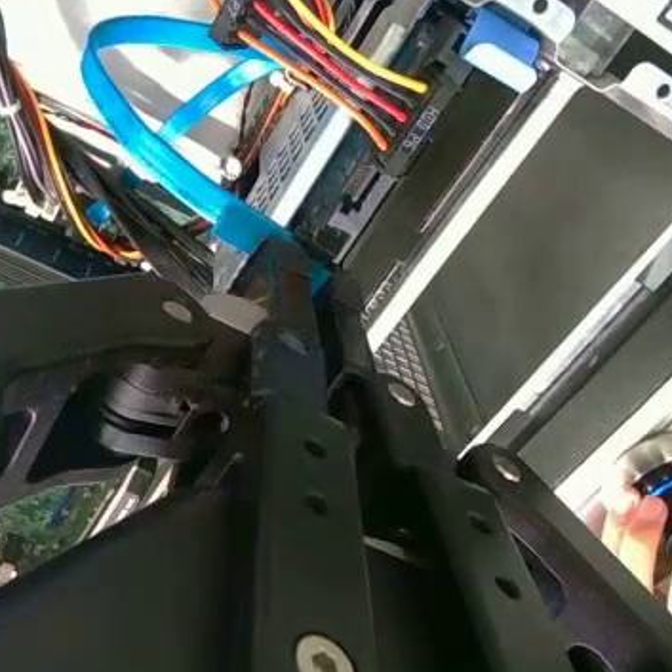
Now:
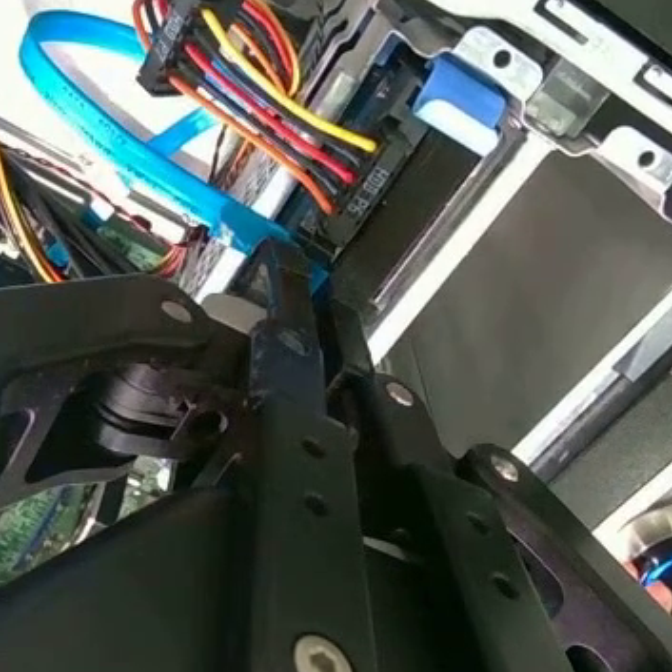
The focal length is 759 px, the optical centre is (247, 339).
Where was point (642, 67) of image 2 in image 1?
[664, 7]
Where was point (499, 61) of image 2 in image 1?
[538, 8]
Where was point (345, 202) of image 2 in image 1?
[400, 139]
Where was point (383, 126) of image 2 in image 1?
[433, 69]
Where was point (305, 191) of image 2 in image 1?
[356, 136]
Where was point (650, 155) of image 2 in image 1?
[666, 87]
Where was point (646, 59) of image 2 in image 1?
[667, 1]
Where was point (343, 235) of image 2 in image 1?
[398, 169]
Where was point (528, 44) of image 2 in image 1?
out of view
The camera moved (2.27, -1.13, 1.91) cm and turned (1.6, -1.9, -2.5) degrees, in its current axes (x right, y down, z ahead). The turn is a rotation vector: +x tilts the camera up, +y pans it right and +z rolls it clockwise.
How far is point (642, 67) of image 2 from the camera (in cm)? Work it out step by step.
Match in image 1: (664, 7)
Lens distortion: too large to triangulate
Estimated depth: about 12.7 cm
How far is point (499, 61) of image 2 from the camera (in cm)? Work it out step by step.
Match in image 1: (538, 8)
Lens distortion: small
Corrected for the turn = (538, 8) rotated by (-1.6, 1.9, 2.5) degrees = (578, 42)
Disparity in x = 578 - 499 = 79 px
Pixels from centre = 578 - 247 = 331 px
Depth = (focal length * move right - pixels from centre * move ahead) / disparity = (759 * 2.27 - 331 * 1.91) / 79 = (1722.93 - 632.21) / 79 = 1090.72 / 79 = 13.8 cm
